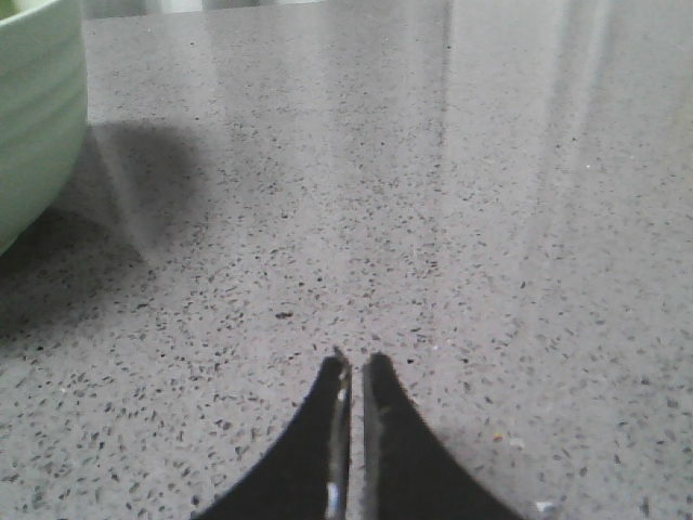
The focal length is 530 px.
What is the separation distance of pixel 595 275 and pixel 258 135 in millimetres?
202

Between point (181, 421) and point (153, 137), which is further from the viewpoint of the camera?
point (153, 137)

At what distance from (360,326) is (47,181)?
13.6 centimetres

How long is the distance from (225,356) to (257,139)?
170 millimetres

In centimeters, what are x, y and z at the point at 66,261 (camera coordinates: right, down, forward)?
(-11.9, 0.5, 22.4)

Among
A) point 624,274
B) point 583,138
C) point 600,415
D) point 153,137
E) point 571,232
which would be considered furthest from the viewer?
point 153,137

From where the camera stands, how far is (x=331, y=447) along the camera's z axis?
0.079 metres

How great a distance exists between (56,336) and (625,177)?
0.250 meters

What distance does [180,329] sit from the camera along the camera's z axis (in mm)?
187

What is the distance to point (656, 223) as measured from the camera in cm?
22.0

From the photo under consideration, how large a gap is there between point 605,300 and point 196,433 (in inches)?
5.57

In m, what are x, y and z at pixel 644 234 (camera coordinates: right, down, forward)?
(0.118, -0.006, 0.215)

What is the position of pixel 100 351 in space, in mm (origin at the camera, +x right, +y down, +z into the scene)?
(-85, 35, 181)

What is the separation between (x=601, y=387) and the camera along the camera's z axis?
0.157 metres

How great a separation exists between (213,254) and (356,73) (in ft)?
0.736

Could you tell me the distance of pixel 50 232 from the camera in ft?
0.797

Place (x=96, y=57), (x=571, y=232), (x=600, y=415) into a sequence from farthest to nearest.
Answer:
1. (x=96, y=57)
2. (x=571, y=232)
3. (x=600, y=415)

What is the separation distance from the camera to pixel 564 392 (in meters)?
0.156

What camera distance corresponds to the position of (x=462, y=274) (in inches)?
7.98

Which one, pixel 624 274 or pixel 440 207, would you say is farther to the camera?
pixel 440 207

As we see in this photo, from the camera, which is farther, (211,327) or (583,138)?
(583,138)

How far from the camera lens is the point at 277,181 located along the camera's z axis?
270 mm

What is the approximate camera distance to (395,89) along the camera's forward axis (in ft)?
1.189
